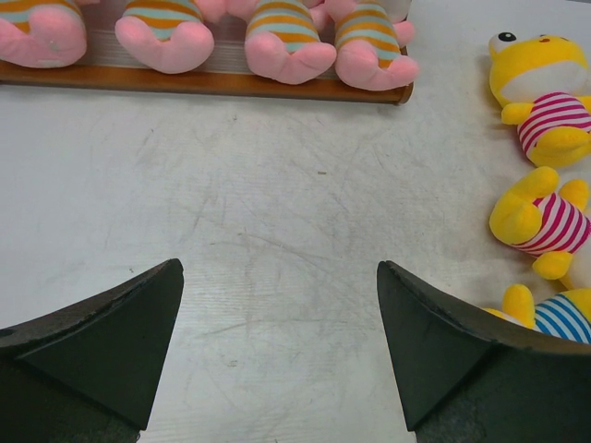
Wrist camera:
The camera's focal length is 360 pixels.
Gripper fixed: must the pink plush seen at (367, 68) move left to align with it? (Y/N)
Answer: Y
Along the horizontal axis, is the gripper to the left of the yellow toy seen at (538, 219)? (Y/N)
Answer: Y
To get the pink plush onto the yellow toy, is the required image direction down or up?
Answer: down
